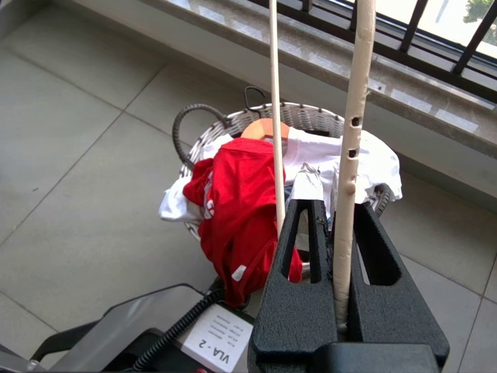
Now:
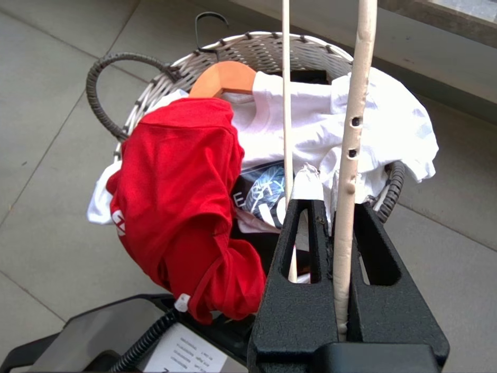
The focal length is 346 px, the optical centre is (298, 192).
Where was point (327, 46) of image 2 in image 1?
[335, 116]
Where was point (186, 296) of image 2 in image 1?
[243, 267]
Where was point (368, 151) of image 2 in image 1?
[366, 177]
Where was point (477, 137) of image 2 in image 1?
[418, 191]
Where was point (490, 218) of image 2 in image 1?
[429, 248]
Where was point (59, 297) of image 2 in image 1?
[58, 312]
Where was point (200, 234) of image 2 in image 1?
[264, 219]
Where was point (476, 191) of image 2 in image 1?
[419, 228]
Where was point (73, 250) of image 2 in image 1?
[78, 268]
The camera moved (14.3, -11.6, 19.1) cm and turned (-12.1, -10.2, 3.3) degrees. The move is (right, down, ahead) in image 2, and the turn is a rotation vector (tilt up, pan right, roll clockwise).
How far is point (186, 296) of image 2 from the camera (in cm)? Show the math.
In image 1: (243, 267)
Lens distortion: small
With the camera's turn undone = (243, 267) rotated by (12.1, 10.2, -3.3) degrees = (308, 193)
Parallax in x = 308 - 186 = 122 px
Pixels from centre = 308 - 298 = 10 px
Depth = (focal length × move right - pixels from centre × move ahead) / parallax = (346 × 14.3 - 10 × 19.1) / 122 = (4947.8 - 191) / 122 = 4756.8 / 122 = 39.0 cm
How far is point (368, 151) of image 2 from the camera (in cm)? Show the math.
In image 1: (366, 177)
Lens distortion: small
With the camera's turn undone = (366, 177) rotated by (12.1, 10.2, -3.3) degrees = (434, 93)
Parallax in x = 434 - 368 = 66 px
Pixels from centre = 434 - 298 = 136 px
Depth = (focal length × move right - pixels from centre × move ahead) / parallax = (346 × 14.3 - 136 × 19.1) / 66 = (4947.8 - 2597.6) / 66 = 2350.2 / 66 = 35.6 cm
